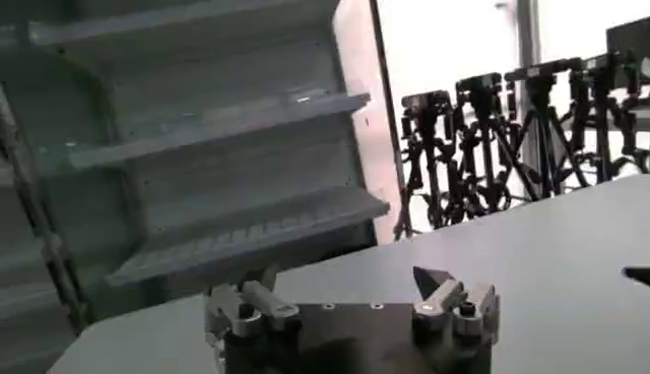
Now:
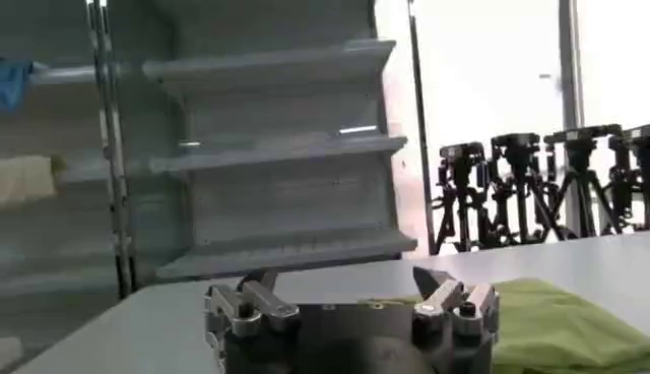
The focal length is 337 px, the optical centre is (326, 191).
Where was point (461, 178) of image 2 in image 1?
[427, 129]
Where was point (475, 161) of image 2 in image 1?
[442, 111]
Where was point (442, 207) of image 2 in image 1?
[409, 160]
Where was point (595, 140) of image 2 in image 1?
[555, 75]
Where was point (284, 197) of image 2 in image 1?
[241, 170]
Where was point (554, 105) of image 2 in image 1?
[510, 37]
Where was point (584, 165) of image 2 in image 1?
[545, 102]
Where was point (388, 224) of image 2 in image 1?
[355, 185]
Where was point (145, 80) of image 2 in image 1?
[40, 52]
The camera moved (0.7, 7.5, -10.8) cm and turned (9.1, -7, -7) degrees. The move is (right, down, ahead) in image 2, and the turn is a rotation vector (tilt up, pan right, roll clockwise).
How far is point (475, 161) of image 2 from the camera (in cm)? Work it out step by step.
In image 1: (442, 111)
Lens distortion: small
With the camera's turn undone = (442, 111) rotated by (-9.1, 7, 7) degrees = (493, 181)
Disparity in y = 181 − 161 = 20 px
Pixels from centre = 181 − 191 = -10 px
Depth = (focal length × move down − pixels from centre × move ahead) / disparity = (337 × 7.5 − (-10) × (-10.8)) / 20 = (2527.5 − 108) / 20 = 2419.5 / 20 = 121.0 cm
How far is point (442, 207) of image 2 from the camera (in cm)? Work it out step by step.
In image 1: (409, 160)
Lens distortion: small
With the camera's turn undone = (409, 160) rotated by (-9.1, 7, 7) degrees = (454, 227)
Disparity in y = 227 − 207 = 20 px
Pixels from centre = 227 − 191 = 36 px
Depth = (focal length × move down − pixels from centre × move ahead) / disparity = (337 × 7.5 − 36 × (-10.8)) / 20 = (2527.5 − (-388.8)) / 20 = 2916.3 / 20 = 145.8 cm
